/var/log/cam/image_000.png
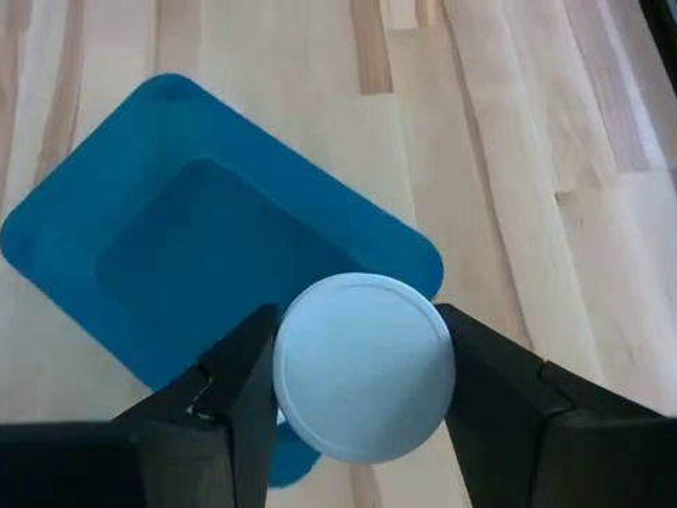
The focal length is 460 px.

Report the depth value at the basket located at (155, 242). 28.0 centimeters
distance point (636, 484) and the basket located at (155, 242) 27.4 centimeters
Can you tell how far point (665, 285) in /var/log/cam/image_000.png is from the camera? 27.1 centimeters
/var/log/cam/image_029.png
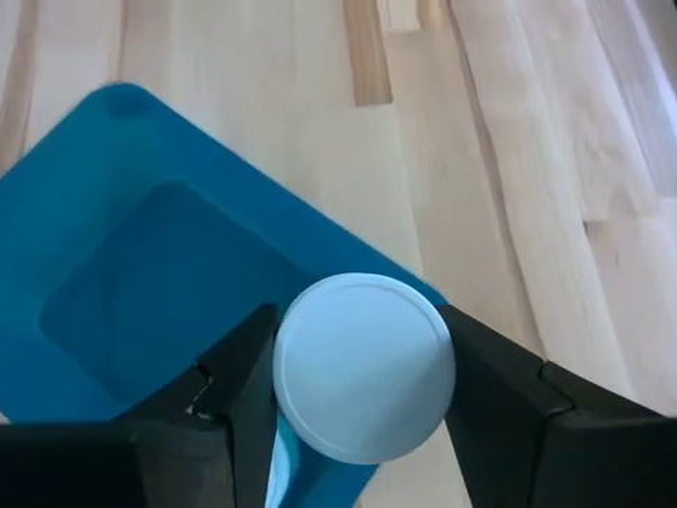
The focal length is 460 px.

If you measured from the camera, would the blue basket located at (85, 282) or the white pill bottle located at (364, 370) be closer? the white pill bottle
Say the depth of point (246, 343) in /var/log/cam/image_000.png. 8.2 centimeters
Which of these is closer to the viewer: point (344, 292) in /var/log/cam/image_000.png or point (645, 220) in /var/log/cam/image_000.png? point (344, 292) in /var/log/cam/image_000.png
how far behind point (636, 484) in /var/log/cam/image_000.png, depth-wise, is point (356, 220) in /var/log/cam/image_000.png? 18.3 centimeters
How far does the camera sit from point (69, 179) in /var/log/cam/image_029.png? 20.8 centimeters
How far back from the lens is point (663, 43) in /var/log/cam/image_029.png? 28.4 centimeters
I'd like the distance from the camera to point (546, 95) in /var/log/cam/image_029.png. 27.2 centimeters
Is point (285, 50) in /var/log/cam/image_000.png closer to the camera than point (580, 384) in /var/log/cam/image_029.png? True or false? false
